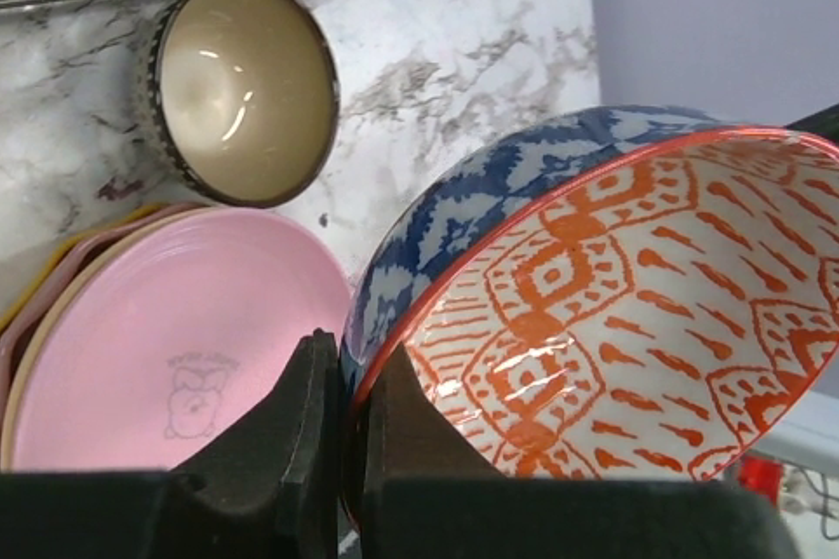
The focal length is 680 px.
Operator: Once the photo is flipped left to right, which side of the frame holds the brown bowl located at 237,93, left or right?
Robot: right
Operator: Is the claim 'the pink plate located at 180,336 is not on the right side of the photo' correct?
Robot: yes
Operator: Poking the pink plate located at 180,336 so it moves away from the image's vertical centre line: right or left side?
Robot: right
